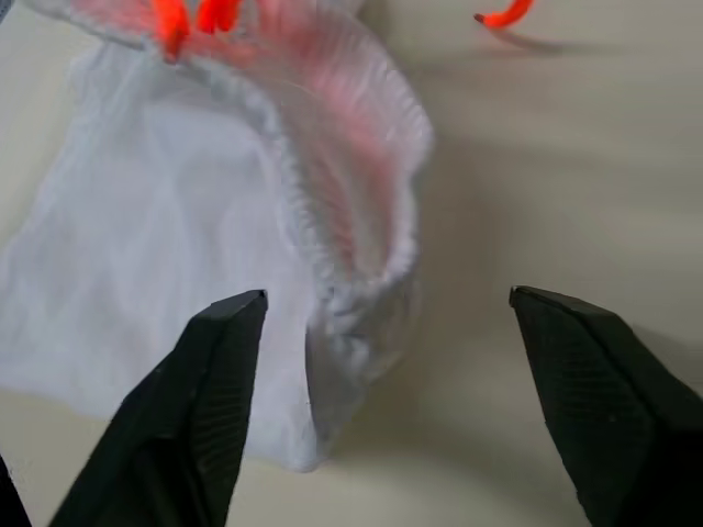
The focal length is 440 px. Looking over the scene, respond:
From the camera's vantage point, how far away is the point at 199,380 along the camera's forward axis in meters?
0.062

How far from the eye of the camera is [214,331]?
0.239ft

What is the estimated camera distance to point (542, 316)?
3.42 inches

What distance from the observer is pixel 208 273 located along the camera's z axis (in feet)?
0.474

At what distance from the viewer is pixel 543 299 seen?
0.287 ft

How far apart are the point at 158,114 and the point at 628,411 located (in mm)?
186

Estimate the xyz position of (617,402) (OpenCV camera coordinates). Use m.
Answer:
(0.040, 0.021, 0.064)

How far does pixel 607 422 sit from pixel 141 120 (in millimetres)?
196

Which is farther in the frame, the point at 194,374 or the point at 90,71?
the point at 90,71

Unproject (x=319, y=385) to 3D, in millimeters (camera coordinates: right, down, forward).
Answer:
(-5, 24, 85)

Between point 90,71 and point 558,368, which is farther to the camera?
point 90,71

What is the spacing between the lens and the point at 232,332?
76 mm

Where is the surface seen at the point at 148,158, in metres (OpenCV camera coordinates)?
(-0.082, -0.043, 0.178)

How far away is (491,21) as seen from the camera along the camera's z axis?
0.508 ft

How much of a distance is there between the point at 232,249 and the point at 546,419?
10.2 centimetres

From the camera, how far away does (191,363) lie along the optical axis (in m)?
0.066

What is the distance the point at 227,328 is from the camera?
0.243 feet

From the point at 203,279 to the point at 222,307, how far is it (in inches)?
2.67

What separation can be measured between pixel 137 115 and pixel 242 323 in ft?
0.493

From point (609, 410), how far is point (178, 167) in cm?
15.7
